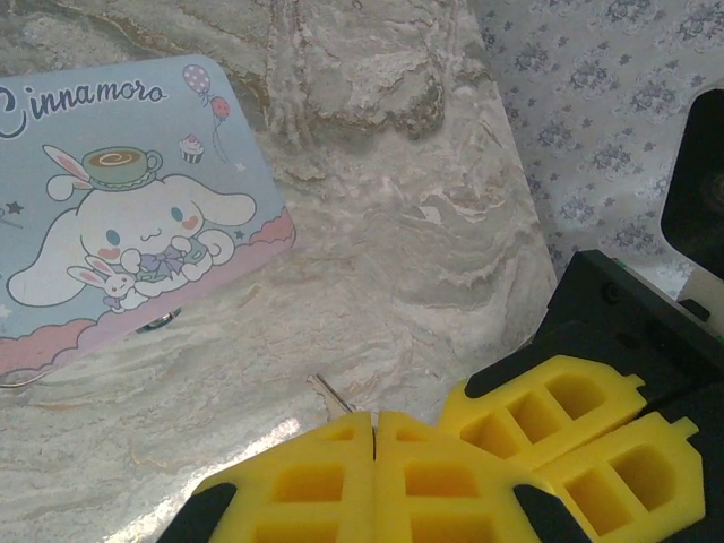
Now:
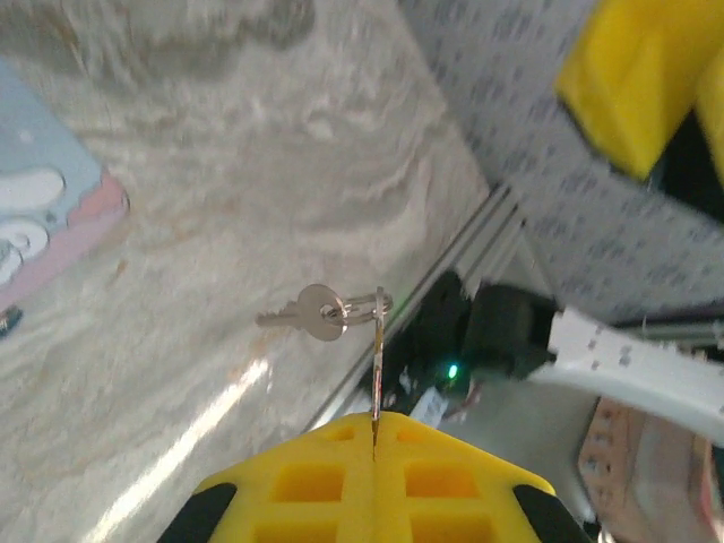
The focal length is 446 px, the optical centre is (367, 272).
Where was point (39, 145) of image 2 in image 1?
[246, 177]
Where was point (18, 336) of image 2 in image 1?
[165, 331]
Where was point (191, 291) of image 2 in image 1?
[301, 329]
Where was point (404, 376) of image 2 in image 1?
hidden
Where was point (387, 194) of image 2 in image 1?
[476, 283]
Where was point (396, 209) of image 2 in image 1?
[481, 300]
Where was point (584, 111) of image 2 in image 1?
moved
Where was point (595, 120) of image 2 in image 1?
moved
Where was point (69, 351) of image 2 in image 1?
[196, 355]
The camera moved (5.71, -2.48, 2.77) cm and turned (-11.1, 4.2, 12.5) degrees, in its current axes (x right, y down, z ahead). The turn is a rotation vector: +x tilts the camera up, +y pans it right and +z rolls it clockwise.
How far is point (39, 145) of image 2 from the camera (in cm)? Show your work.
Match in image 1: (246, 177)
Lens distortion: small
Corrected for the turn = (246, 177) rotated by (11.1, -4.2, -12.5) degrees = (173, 114)
Parallax in x = 173 - 39 = 134 px
Pixels from centre = 173 - 367 = -194 px
Depth = (focal length * move right - pixels from centre * move ahead) / parallax = (446 * 5.71 - (-194) * 2.77) / 134 = (2546.66 - (-537.38)) / 134 = 3084.04 / 134 = 23.0 cm
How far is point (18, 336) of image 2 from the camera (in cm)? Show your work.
Match in image 1: (165, 331)
Lens distortion: small
Corrected for the turn = (165, 331) rotated by (11.1, -4.2, -12.5) degrees = (137, 292)
Parallax in x = 137 - 18 = 119 px
Pixels from centre = 137 - 367 = -230 px
Depth = (focal length * move right - pixels from centre * move ahead) / parallax = (446 * 5.71 - (-230) * 2.77) / 119 = (2546.66 - (-637.1)) / 119 = 3183.76 / 119 = 26.8 cm
